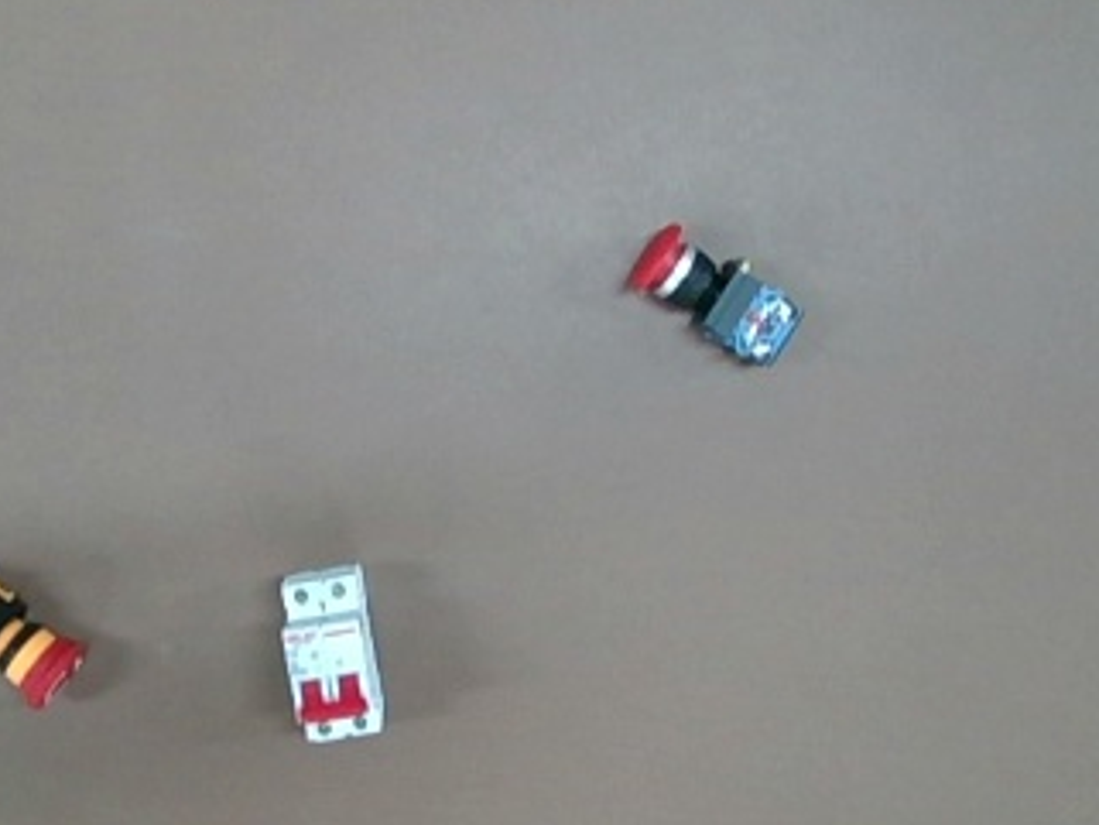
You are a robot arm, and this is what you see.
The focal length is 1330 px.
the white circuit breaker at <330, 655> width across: 3.7 centimeters
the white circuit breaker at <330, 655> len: 7.7 centimeters
